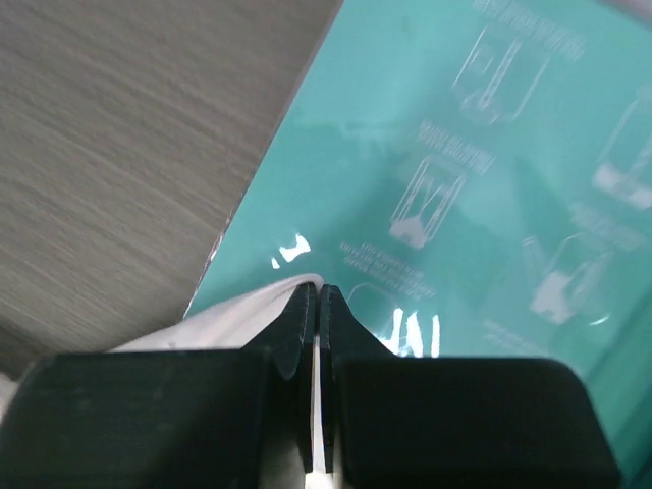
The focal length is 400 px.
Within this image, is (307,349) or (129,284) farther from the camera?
(129,284)

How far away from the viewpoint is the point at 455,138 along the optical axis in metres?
0.199

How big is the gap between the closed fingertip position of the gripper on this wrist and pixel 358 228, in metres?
0.064

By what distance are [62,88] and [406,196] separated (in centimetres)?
19.1

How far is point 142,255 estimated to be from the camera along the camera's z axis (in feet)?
0.702

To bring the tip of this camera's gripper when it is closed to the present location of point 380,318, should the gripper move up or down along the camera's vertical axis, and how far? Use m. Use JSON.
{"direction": "down", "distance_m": 0.021}

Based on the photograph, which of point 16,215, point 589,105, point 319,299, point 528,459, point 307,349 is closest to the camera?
point 528,459

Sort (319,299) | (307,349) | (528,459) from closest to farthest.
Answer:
1. (528,459)
2. (307,349)
3. (319,299)

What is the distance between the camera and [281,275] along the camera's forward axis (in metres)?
0.210

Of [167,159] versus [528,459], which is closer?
[528,459]

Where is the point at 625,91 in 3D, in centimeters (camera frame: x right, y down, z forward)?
(14.5, -7.5, 19.2)

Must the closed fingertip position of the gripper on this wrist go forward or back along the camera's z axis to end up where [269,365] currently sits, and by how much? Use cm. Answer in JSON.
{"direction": "back", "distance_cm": 10.9}

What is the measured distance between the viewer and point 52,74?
21.1cm

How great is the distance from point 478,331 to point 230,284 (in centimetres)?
13.1

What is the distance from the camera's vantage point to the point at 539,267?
0.201 metres

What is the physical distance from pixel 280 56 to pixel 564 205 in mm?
162

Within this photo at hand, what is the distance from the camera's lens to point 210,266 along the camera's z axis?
0.212 meters

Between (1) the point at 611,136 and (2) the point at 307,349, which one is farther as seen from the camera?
(1) the point at 611,136

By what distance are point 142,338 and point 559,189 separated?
0.232 m

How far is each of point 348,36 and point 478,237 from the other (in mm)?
121

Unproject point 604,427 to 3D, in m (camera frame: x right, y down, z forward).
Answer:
(0.144, 0.095, 0.204)

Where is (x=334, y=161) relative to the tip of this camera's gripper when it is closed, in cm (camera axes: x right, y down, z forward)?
(0.6, -6.0, 5.4)

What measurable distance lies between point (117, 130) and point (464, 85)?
181 mm

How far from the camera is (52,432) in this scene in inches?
1.20

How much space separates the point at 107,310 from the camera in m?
0.218

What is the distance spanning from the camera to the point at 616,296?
200 millimetres

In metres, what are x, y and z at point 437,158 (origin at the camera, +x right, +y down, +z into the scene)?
(0.055, -0.043, 0.200)
